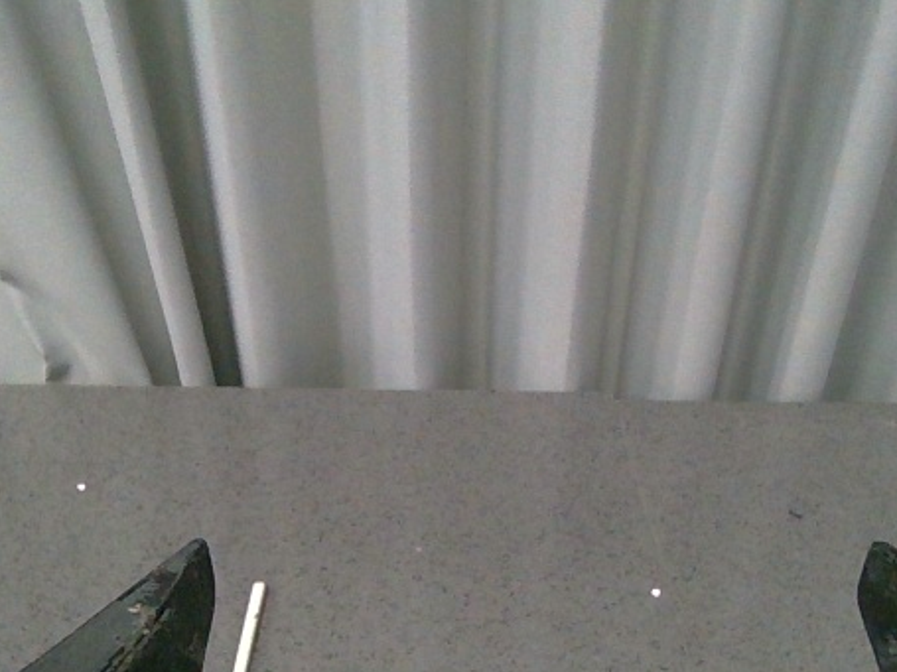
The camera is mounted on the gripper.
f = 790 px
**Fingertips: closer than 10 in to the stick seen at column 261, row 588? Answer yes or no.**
no

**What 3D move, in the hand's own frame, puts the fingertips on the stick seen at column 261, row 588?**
5.1 in left, 11.1 in down, 11.0 in forward

